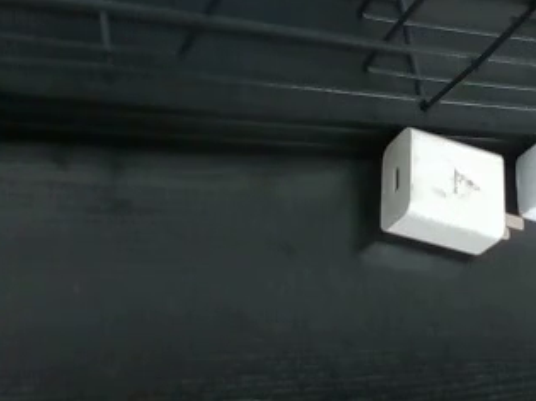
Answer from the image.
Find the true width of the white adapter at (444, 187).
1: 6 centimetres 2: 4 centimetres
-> 1
